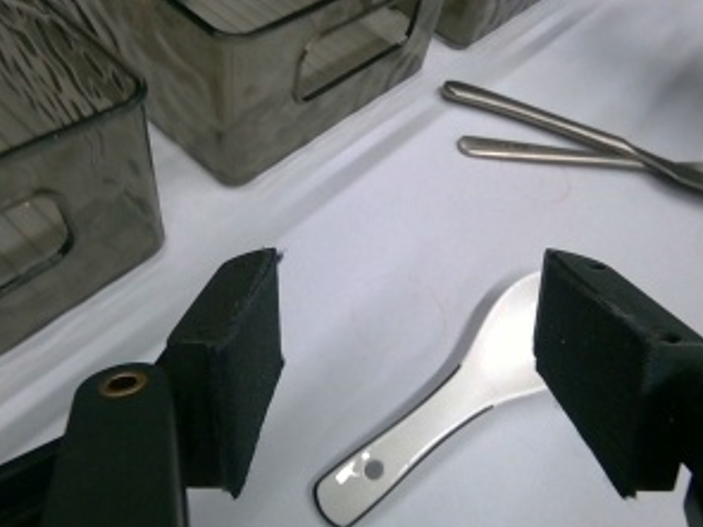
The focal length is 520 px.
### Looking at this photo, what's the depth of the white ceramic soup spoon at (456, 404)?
7.8 inches

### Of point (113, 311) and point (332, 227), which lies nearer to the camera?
point (113, 311)

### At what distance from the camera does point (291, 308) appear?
8.2 inches

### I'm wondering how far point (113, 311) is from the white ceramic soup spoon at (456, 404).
5.3 inches

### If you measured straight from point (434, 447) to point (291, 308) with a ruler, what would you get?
3.0 inches

